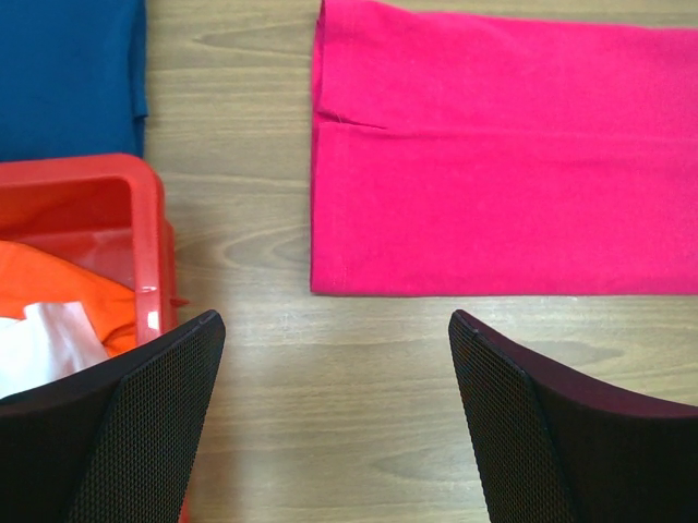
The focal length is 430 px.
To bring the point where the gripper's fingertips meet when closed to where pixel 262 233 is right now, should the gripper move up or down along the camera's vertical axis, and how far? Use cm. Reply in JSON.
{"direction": "up", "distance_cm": 4.2}

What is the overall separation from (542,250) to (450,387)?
0.388ft

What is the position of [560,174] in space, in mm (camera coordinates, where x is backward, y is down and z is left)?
(-317, -69, -156)

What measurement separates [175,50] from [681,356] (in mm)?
436

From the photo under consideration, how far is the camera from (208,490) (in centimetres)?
26.9

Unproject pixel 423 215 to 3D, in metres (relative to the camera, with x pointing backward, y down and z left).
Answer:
(-0.305, -0.037, -0.051)

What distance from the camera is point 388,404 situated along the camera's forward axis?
11.24 inches

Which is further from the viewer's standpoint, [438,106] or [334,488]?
[438,106]

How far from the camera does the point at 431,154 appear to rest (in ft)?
1.027

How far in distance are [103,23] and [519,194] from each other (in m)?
0.315

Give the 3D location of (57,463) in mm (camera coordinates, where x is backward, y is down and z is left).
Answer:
(-67, 31, 47)

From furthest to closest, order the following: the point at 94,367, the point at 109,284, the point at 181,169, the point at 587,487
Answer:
the point at 181,169, the point at 109,284, the point at 94,367, the point at 587,487

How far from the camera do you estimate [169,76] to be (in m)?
0.317

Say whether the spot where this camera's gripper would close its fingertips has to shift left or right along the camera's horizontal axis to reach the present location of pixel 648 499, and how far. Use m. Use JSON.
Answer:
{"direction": "right", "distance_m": 0.045}

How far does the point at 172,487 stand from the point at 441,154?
10.70 inches

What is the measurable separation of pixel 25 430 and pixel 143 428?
0.116ft

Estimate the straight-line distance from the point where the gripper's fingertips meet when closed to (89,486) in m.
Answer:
0.087

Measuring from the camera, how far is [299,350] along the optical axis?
0.288 metres

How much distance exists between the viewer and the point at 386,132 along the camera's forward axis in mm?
313

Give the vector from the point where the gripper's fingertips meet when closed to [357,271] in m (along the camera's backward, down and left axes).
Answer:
(-0.145, -0.015, -0.010)

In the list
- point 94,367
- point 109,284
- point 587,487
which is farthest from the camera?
point 109,284

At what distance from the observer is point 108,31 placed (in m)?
0.287

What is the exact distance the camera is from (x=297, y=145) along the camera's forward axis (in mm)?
313

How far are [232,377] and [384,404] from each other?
102mm

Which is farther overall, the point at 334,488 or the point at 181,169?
the point at 181,169

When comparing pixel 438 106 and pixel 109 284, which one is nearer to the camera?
pixel 109 284

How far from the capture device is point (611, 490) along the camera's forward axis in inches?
2.36
